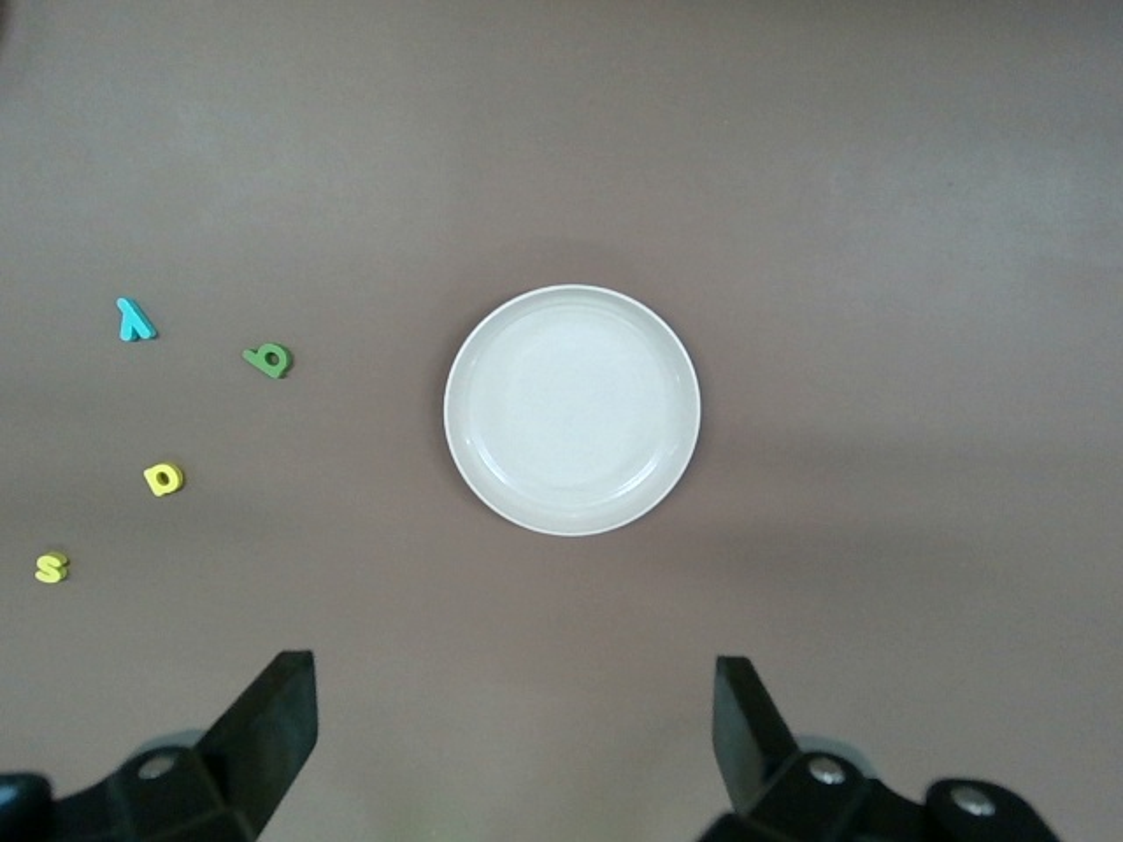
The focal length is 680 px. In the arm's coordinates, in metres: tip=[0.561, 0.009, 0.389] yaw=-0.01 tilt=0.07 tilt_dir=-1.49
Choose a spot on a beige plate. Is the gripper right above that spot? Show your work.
Beige plate: at (572, 411)
Going straight down, the gripper lands at: (544, 409)
Error right in the image ≈ 0.022 m
Error up in the image ≈ -0.003 m
Image right, in the arm's axes = (cos(yaw), sin(yaw)) = (cos(-0.01), sin(-0.01)) = (1.000, -0.010)
Image up, in the arm's axes = (-sin(yaw), cos(yaw)) = (0.010, 1.000)
Move = error right * image right + error up * image up = 0.022 * (1.000, -0.010) + (-0.003) * (0.010, 1.000) = (0.022, -0.003) m
Target = tip + move = (0.561, 0.009) + (0.022, -0.003) = (0.583, 0.006) m
Distance to move = sqrt(0.022^2 + (-0.003)^2) = 0.022 m
Lined up (within 0.02 m)? 0.022 >= 0.02, so no
